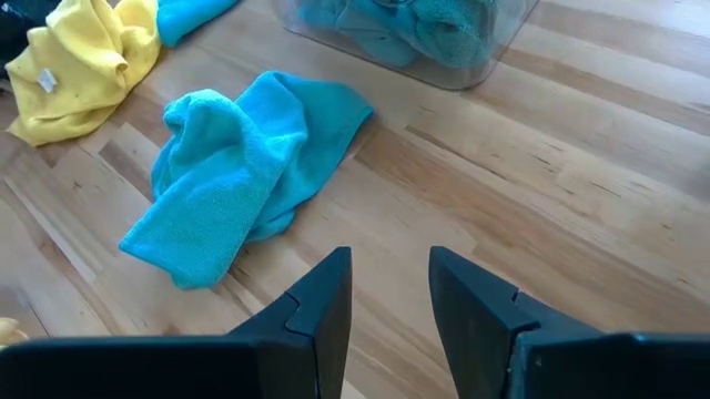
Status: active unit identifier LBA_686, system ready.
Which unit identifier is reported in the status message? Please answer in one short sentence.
The reported unit identifier is LBA_686.
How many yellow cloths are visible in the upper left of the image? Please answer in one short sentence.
There is one yellow cloth in the upper left.
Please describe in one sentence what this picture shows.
The picture shows the dark jaws of a gripper above a wooden surface on which there are crumpled blue and yellow cloths and a clear container holding more fabric.
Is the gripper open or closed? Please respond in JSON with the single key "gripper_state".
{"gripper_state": "open"}
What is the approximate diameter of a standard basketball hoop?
About 46 centimetres (18 inches).
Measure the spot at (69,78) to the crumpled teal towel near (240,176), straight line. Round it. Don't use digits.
eleven inches
